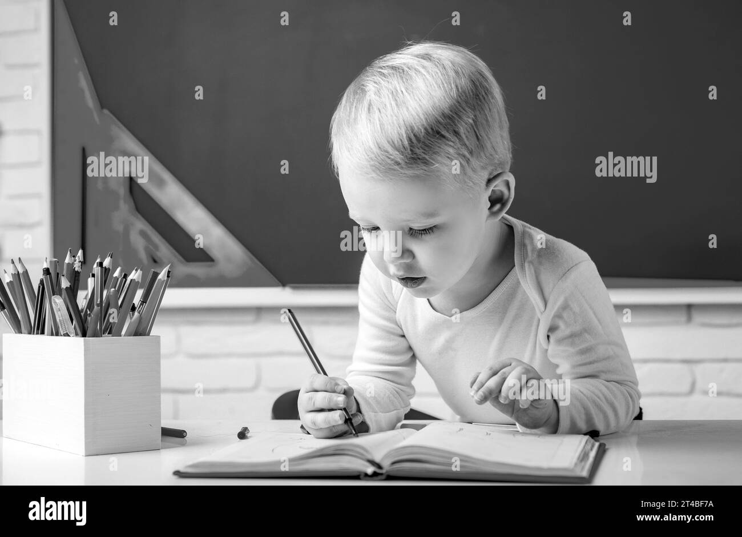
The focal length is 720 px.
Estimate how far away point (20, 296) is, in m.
0.654
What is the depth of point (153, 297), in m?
0.612
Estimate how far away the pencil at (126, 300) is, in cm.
60.2
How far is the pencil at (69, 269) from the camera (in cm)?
67.3
